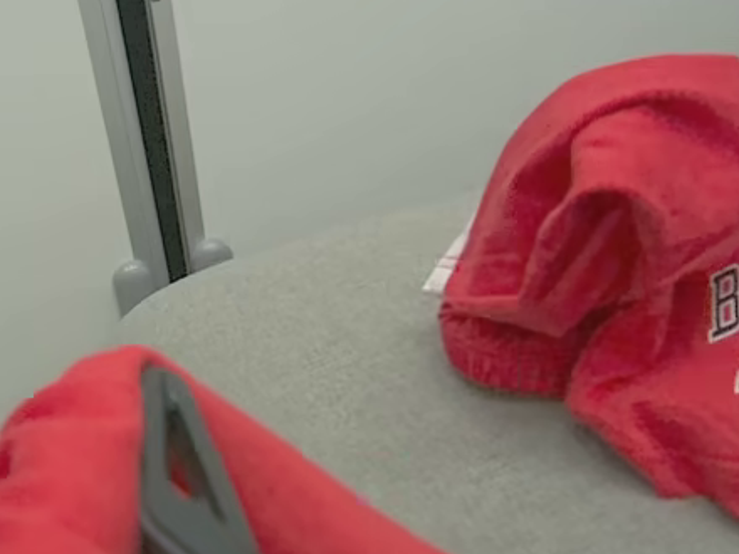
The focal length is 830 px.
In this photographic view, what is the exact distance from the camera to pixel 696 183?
28.8 centimetres

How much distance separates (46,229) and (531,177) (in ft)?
1.706

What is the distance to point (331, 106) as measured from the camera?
80.2 cm

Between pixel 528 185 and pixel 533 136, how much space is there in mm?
18

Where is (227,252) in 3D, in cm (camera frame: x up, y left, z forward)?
(2.6, 13.7, 80.8)

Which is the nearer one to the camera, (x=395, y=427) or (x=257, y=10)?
(x=395, y=427)

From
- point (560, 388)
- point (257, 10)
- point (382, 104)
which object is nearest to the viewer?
point (560, 388)

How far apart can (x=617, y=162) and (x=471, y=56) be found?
23.48 inches

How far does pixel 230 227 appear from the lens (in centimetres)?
80.5

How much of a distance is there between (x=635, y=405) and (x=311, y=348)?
0.492 feet

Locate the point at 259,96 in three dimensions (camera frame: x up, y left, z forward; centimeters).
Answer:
(16.4, 10.0, 76.1)

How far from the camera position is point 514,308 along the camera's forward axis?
0.319 meters

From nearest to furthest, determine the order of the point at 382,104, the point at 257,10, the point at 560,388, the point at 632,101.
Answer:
1. the point at 632,101
2. the point at 560,388
3. the point at 257,10
4. the point at 382,104

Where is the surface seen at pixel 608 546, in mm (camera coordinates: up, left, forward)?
(-87, -75, 287)

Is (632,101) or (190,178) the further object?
(190,178)

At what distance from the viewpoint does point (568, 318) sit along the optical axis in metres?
0.312

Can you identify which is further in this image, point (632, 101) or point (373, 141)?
point (373, 141)

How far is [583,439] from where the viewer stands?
1.081ft

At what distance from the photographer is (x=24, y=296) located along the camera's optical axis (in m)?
0.724

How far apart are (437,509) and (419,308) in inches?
5.37

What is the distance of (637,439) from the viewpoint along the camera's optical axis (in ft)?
0.995

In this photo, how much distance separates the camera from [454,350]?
359 mm

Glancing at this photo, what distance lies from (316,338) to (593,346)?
0.446ft
